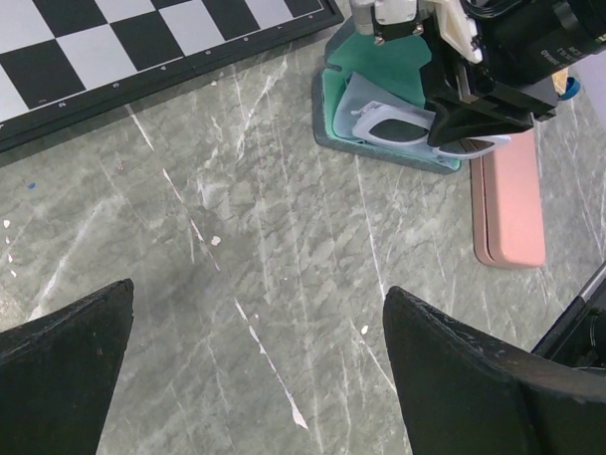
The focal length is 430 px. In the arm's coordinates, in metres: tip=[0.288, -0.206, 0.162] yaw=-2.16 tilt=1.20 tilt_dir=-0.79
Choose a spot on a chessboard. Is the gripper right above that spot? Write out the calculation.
Chessboard: pixel (4, 69)
Going straight down, the gripper lands at: (161, 320)
Gap right in the image ≈ -0.106 m
Gap up in the image ≈ 0.135 m
Image right, in the arm's axes = (cos(yaw), sin(yaw)) = (cos(-2.16), sin(-2.16)) = (-0.556, -0.831)
Image up, in the arm's axes = (-sin(yaw), cos(yaw)) = (0.831, -0.556)
Move = gap right × image right + gap up × image up = -0.106 × (-0.556, -0.831) + 0.135 × (0.831, -0.556) = (0.171, 0.013) m
Goal = tip + move = (0.288, -0.206) + (0.171, 0.013) = (0.459, -0.193) m
Length of the move = √(0.171² + 0.013²) = 0.171 m
Lined up (within 0.02 m)? 0.171 ≥ 0.02, so no
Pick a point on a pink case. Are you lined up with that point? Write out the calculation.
Pink case: pixel (508, 226)
Going straight down, the gripper lands at: (161, 320)
Gap right in the image ≈ 0.315 m
Gap up in the image ≈ 0.101 m
Image right, in the arm's axes = (cos(yaw), sin(yaw)) = (cos(-2.16), sin(-2.16)) = (-0.556, -0.831)
Image up, in the arm's axes = (-sin(yaw), cos(yaw)) = (0.831, -0.556)
Move = gap right × image right + gap up × image up = 0.315 × (-0.556, -0.831) + 0.101 × (0.831, -0.556) = (-0.091, -0.318) m
Goal = tip + move = (0.288, -0.206) + (-0.091, -0.318) = (0.197, -0.524) m
Length of the move = √((-0.091)² + (-0.318)²) = 0.331 m
Lined up (within 0.02 m)? 0.331 ≥ 0.02, so no
